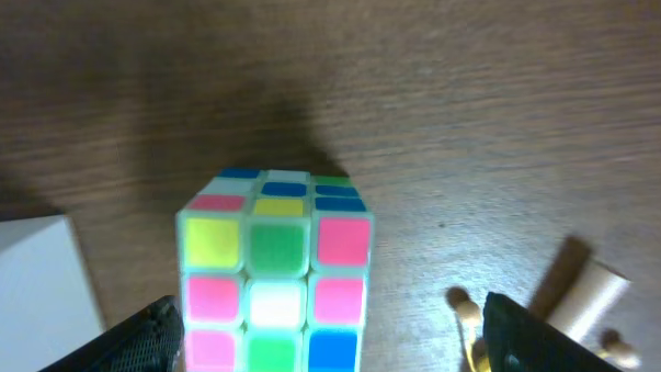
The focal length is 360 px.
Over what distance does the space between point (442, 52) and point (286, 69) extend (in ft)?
0.21

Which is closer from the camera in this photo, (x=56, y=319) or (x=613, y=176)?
(x=56, y=319)

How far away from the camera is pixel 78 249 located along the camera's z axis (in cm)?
15.8

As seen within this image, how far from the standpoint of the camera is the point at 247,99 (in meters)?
0.15

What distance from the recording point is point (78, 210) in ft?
0.50

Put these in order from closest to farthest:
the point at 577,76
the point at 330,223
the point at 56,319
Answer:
the point at 330,223 → the point at 56,319 → the point at 577,76

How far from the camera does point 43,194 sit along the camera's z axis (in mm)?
151

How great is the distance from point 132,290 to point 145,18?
12.0 cm

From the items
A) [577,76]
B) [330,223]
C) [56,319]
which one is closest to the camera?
[330,223]

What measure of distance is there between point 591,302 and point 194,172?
191 mm

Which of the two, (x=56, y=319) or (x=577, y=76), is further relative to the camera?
(x=577, y=76)

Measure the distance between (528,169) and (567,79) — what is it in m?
0.04

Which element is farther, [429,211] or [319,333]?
[429,211]

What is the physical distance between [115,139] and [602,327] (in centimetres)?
25.6

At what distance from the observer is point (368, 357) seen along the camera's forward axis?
0.18 meters

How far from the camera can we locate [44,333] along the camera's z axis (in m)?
0.12

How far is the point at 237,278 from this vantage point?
106 mm

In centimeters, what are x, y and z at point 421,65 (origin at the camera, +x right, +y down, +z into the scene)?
(3.8, -5.0, 14.9)

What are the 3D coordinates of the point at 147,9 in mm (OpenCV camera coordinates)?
(-71, -69, 136)

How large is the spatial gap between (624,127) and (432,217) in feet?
0.31

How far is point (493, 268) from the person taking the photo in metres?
0.17

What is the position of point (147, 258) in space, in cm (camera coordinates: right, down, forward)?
(-8.4, 3.3, 16.2)

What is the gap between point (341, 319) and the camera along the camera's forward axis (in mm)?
111
